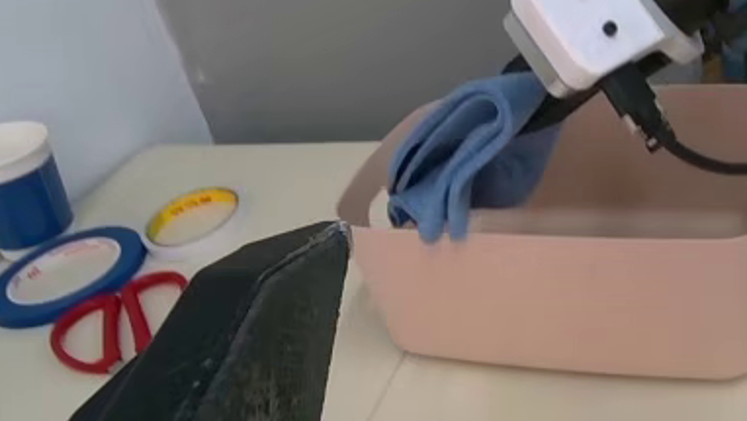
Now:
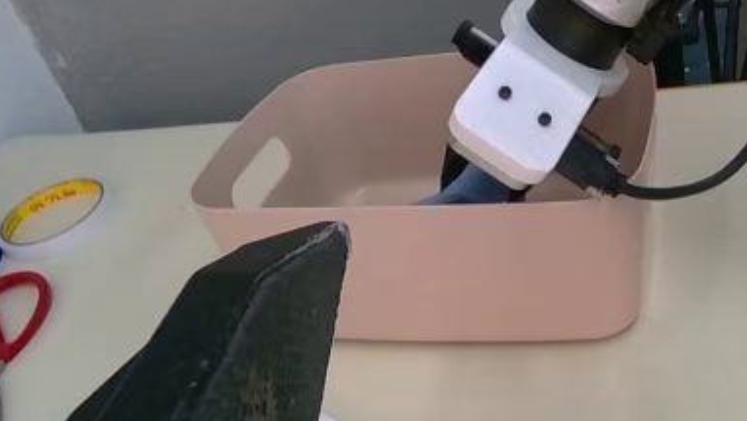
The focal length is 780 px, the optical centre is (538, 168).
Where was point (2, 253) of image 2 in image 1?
[147, 252]
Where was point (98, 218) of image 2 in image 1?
[233, 226]
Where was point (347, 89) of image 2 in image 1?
hidden
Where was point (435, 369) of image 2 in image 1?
[558, 396]
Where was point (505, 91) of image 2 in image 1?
moved
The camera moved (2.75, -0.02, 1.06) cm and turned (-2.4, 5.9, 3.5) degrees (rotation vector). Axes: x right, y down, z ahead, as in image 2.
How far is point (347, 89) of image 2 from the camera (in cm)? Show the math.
In image 1: hidden, so can't triangulate
Depth by eye ≈ 48.9 cm
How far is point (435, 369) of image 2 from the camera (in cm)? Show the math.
In image 1: (558, 396)
Lens distortion: small
Corrected for the turn = (558, 396) rotated by (2.4, -5.9, -3.5) degrees = (491, 362)
Shift in x = 491 - 435 = 56 px
Pixels from centre = 491 - 538 = -47 px
Depth = (focal length · move right - pixels from centre · move ahead) / shift = (780 · 2.75 - (-47) · 1.06) / 56 = (2145 - (-49.82)) / 56 = 2194.82 / 56 = 39.2 cm
